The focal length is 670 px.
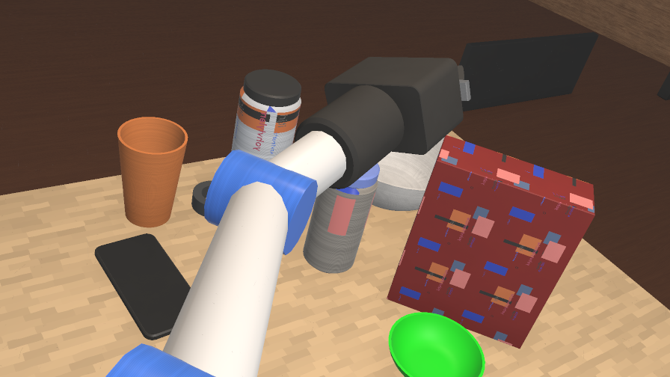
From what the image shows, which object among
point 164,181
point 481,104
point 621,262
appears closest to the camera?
point 164,181

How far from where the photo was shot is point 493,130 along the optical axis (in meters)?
2.718

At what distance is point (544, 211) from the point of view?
665mm

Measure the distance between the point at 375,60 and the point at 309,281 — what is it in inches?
12.02

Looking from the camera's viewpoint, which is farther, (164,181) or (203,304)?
(164,181)

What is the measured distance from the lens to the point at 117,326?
2.203 feet

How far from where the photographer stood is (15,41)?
2.476 m

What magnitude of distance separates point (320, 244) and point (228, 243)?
1.421 ft

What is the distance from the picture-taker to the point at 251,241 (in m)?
0.346

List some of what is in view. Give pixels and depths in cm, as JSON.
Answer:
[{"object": "cup", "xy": [150, 170], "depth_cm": 73.7}, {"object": "box", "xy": [490, 240], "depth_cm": 70.1}, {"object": "jar", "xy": [267, 113], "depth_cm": 81.3}, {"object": "phone", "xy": [145, 283], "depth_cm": 71.4}]

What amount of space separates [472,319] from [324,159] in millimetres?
380

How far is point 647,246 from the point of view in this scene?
2.275 m

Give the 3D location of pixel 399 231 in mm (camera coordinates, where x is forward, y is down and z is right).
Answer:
(895, 57, 86)

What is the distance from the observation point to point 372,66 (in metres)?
0.564

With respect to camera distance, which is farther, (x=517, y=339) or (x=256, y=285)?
(x=517, y=339)

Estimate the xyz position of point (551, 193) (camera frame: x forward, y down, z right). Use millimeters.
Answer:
(666, 5, 215)

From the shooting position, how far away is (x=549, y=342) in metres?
0.785

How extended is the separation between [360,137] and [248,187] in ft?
0.335
